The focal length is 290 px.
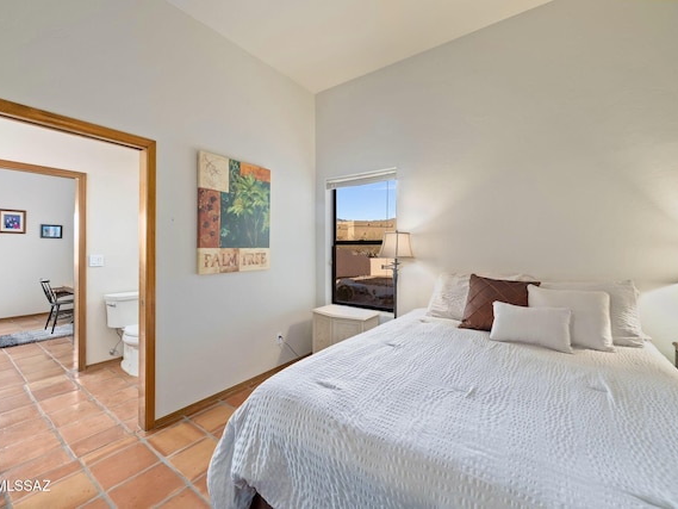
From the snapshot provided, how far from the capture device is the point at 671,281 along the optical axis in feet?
6.37

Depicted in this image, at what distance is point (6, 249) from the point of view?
465cm

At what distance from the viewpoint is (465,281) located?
92.9 inches

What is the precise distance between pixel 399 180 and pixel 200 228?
1872 millimetres

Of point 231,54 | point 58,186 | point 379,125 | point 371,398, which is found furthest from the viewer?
point 58,186

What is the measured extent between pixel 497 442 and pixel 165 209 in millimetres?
2296

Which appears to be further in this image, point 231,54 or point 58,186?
point 58,186

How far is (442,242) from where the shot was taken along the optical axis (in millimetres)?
2678

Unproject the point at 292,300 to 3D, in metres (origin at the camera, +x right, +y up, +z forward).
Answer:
(-0.52, -0.51, 3.19)

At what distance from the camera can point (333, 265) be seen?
11.4ft

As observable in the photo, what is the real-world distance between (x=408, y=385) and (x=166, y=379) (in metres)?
1.82

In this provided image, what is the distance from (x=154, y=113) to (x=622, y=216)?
3.29 m

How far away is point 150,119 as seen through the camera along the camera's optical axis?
1994 millimetres

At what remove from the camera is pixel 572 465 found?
30.7 inches

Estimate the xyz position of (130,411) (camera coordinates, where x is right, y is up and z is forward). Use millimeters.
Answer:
(-1624, -1220, 2199)

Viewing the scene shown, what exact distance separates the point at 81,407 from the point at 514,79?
4294 millimetres

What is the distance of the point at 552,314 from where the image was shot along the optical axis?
5.73 feet

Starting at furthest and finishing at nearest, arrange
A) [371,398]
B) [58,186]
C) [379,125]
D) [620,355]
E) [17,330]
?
[58,186]
[17,330]
[379,125]
[620,355]
[371,398]

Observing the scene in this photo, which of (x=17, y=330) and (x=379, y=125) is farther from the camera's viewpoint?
(x=17, y=330)

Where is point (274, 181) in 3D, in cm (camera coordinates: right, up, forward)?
(-67, 74, 295)

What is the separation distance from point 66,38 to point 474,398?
9.18ft

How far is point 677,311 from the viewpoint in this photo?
6.37 ft

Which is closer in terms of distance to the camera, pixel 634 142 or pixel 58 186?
pixel 634 142
